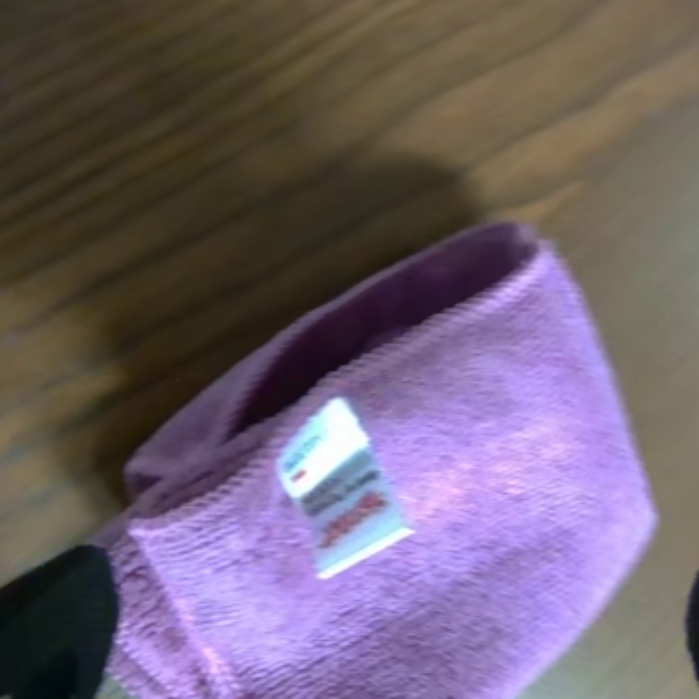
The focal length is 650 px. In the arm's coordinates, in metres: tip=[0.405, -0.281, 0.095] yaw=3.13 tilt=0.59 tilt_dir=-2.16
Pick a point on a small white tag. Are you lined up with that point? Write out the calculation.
Small white tag: at (332, 477)
Going straight down, the gripper lands at: (325, 520)
Error right in the picture ≈ 0.003 m
Error up in the picture ≈ 0.007 m
Picture right, in the arm's axes = (cos(yaw), sin(yaw)) = (cos(3.13), sin(3.13)) = (-1.000, 0.012)
Picture up, in the arm's axes = (-sin(yaw), cos(yaw)) = (-0.012, -1.000)
Move = error right × picture right + error up × picture up = 0.003 × (-1.000, 0.012) + 0.007 × (-0.012, -1.000) = (-0.003, -0.007) m
Goal = tip + move = (0.405, -0.281) + (-0.003, -0.007) = (0.402, -0.288) m
Distance to move = √((-0.003)² + (-0.007)²) = 0.008 m
Lined up (within 0.02 m)? 0.008 < 0.02, so yes
